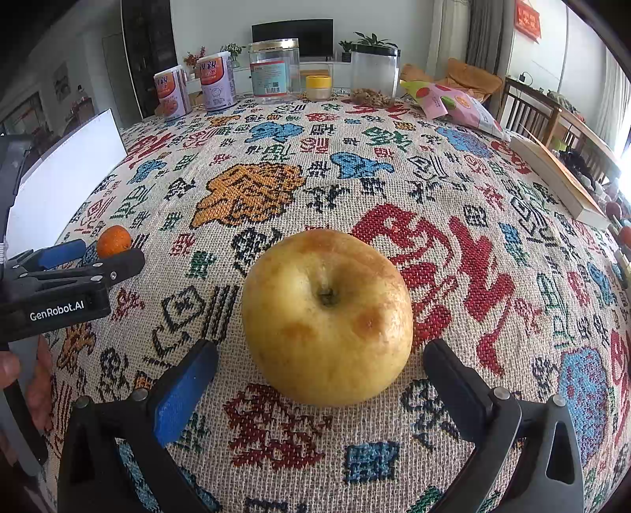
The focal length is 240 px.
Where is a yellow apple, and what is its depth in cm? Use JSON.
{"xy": [327, 307], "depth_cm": 8.3}
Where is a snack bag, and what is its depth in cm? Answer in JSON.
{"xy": [437, 100], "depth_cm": 28.4}
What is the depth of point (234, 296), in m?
0.129
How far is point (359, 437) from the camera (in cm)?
8.6
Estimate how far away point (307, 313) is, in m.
0.080
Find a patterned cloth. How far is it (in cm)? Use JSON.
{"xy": [518, 283], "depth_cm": 12.9}
